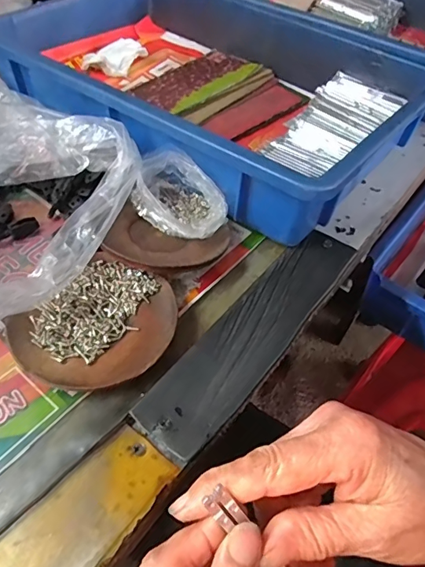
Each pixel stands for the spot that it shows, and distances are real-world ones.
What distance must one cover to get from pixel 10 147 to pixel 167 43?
1.141 feet

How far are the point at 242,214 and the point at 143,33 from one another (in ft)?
1.377

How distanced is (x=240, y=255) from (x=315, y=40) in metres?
0.312

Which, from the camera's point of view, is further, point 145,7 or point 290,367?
point 290,367

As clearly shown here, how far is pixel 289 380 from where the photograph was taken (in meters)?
1.029

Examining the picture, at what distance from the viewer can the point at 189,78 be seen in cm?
53.9

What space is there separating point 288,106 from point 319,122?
0.060 meters

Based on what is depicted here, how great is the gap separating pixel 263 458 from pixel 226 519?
2.9 cm

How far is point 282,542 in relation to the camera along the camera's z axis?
0.193 meters

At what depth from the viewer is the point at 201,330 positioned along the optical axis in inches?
12.94

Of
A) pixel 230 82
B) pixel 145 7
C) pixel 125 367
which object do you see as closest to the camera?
pixel 125 367

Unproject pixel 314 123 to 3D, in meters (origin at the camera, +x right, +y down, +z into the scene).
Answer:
(0.111, -0.174, 0.489)

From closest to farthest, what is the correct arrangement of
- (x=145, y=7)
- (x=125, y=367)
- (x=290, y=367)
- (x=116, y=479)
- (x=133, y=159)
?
(x=116, y=479), (x=125, y=367), (x=133, y=159), (x=145, y=7), (x=290, y=367)

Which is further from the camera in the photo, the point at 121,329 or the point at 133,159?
the point at 133,159

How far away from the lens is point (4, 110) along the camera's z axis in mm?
408

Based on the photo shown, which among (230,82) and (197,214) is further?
(230,82)

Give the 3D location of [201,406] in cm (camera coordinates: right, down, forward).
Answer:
(-0.7, 7.8, 28.3)

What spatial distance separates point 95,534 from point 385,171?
42.5 centimetres

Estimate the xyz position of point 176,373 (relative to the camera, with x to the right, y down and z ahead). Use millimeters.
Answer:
(-24, 59, 295)

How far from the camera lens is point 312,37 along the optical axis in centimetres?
52.5

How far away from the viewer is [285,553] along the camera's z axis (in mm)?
192

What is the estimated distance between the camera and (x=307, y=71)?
0.568m

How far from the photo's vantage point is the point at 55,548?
0.762 ft
